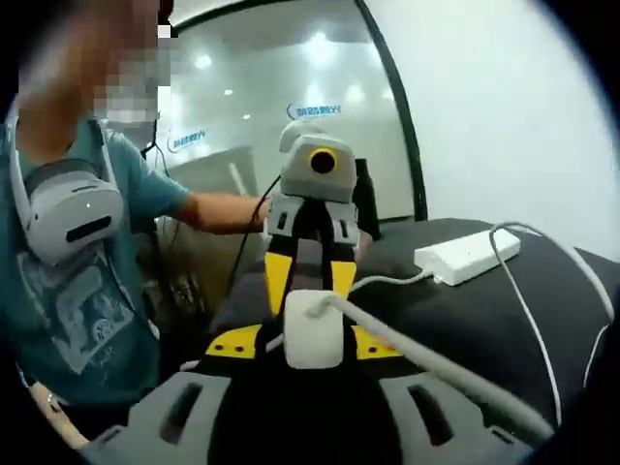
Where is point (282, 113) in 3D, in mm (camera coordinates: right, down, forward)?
(-120, -541, 820)

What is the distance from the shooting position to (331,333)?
0.099 m

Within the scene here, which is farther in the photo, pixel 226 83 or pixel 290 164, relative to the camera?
pixel 226 83

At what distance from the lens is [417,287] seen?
0.237m

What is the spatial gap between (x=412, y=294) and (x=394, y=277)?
0.185 ft

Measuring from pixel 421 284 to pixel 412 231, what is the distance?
34.3cm

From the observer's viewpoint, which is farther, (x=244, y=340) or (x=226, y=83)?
(x=226, y=83)

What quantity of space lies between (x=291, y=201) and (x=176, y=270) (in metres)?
0.995

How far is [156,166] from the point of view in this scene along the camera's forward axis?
84.4cm

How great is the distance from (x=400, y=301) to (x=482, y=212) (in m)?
0.549

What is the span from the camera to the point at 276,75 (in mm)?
775

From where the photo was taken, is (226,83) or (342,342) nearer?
(342,342)

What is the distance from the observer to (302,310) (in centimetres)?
10.6

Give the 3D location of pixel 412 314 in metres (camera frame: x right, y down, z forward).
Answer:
(0.109, 0.087, 0.184)

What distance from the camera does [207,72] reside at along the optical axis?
751 mm

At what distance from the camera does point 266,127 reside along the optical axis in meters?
0.833

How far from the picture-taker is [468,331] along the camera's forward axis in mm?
128
